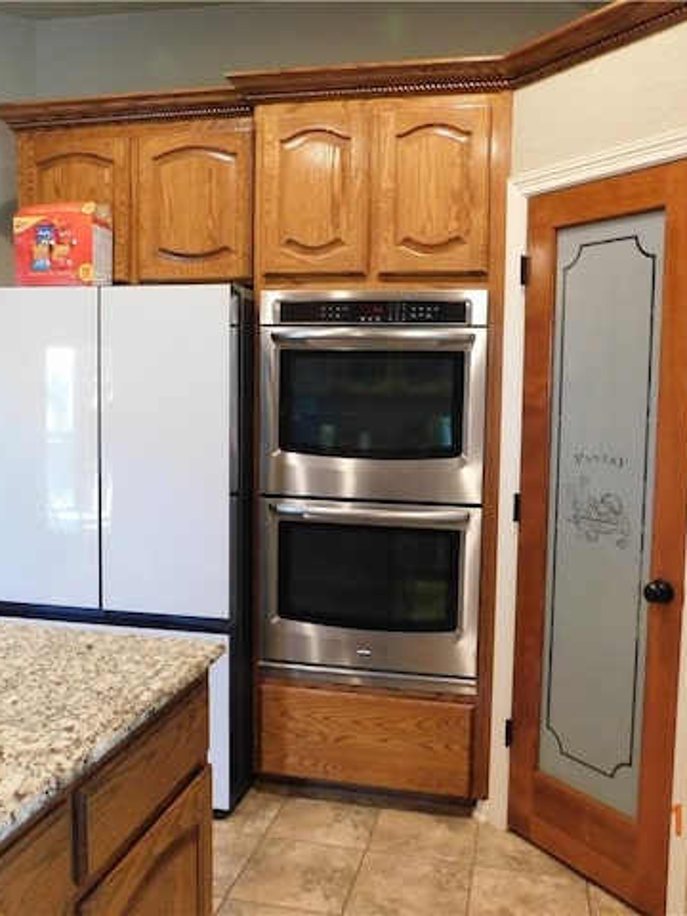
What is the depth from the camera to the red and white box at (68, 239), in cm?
239.5
